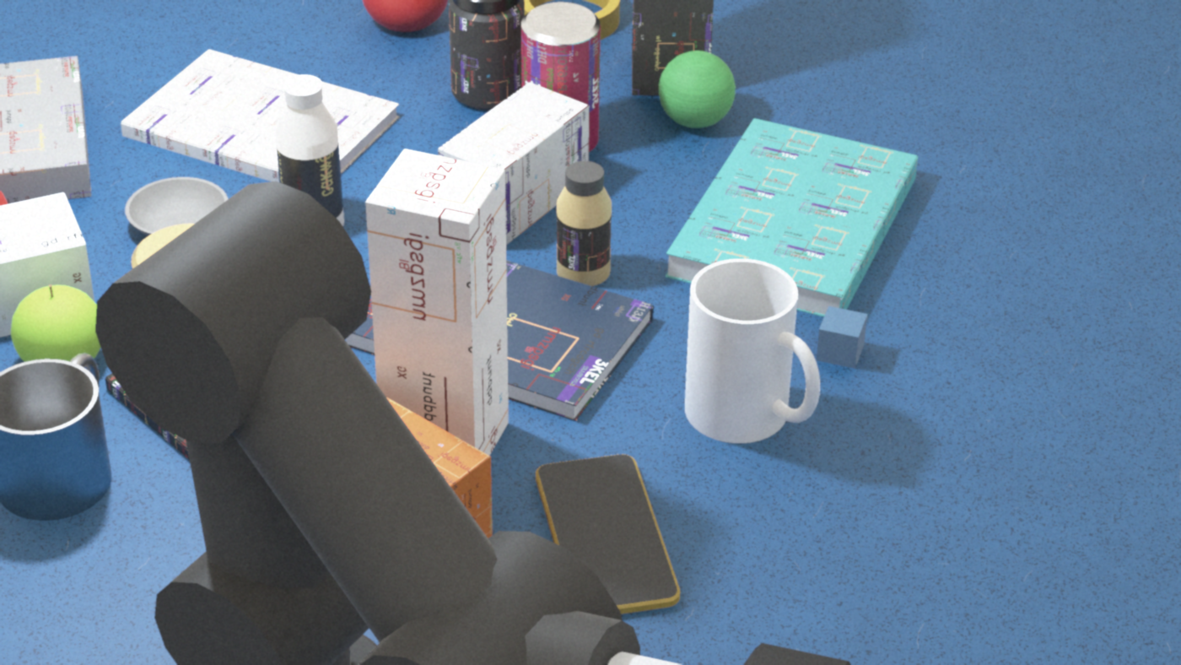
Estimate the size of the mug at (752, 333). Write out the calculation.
Real size ~ 13.2 cm
Endpoints: (752, 260), (752, 441)
Size in pixels = 441 - 260 = 181 px
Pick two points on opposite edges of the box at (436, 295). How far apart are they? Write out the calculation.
Real size ~ 19.6 cm
Endpoints: (435, 155), (438, 427)
Size in pixels = sqrt((438 - 435)**2 + (427 - 155)**2) = 272 px
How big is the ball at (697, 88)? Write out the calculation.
Real size ~ 6.6 cm
Endpoints: (697, 51), (697, 127)
Size in pixels = 127 - 51 = 76 px
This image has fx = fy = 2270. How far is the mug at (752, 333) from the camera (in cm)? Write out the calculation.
Distance from the camera = focal length * real size / size in pixels = 2270 * 13.2 / 181 = 165.5 cm
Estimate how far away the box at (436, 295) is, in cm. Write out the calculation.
Distance from the camera = focal length * real size / size in pixels = 2270 * 19.6 / 272 = 163.6 cm
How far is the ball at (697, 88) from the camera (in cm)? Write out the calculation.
Distance from the camera = focal length * real size / size in pixels = 2270 * 6.6 / 76 = 197.1 cm
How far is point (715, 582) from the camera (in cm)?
154.3
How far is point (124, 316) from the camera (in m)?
1.200
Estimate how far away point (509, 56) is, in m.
1.971
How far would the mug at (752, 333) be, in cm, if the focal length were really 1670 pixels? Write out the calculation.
Distance from the camera = focal length * real size / size in pixels = 1670 * 13.2 / 181 = 121.8 cm
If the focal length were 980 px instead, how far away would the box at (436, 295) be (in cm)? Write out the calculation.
Distance from the camera = focal length * real size / size in pixels = 980 * 19.6 / 272 = 70.6 cm
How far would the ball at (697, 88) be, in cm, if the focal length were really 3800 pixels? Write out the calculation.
Distance from the camera = focal length * real size / size in pixels = 3800 * 6.6 / 76 = 330.0 cm
